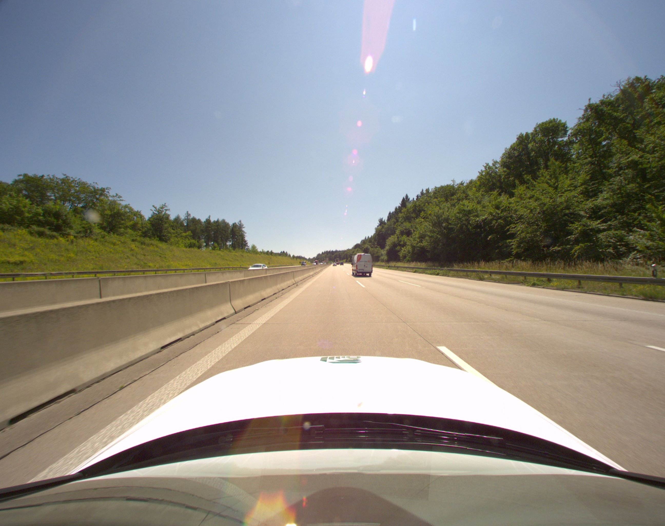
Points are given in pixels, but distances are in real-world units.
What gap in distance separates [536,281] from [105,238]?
52773 millimetres

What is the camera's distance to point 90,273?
2346cm

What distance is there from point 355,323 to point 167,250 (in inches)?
2154

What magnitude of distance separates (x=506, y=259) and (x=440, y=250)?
586 inches

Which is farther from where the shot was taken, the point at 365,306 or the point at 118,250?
the point at 118,250

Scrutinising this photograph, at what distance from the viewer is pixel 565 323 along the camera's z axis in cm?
635

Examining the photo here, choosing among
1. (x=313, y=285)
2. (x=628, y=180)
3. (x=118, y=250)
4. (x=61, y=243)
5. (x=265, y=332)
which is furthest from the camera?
(x=118, y=250)

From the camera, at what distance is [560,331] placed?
5.60 m

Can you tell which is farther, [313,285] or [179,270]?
[179,270]

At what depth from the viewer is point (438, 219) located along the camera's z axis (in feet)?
120

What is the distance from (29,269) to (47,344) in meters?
32.4

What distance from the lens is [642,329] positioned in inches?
226

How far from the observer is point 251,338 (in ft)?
17.6

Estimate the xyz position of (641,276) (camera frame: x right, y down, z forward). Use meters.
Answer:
(15.00, 0.72, 12.26)

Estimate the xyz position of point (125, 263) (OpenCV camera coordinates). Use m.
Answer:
(-29.74, 0.29, 35.03)

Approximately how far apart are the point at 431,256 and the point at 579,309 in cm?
3814

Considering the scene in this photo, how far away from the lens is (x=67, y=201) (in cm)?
6124

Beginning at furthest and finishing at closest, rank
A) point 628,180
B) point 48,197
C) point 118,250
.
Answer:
point 48,197, point 118,250, point 628,180

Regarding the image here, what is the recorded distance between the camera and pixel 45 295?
6236 millimetres

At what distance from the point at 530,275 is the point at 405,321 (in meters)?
15.6

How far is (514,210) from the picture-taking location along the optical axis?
26.5m

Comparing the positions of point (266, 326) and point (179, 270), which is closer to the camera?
point (266, 326)

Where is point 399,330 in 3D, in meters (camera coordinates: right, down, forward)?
(1.48, 1.61, 5.86)
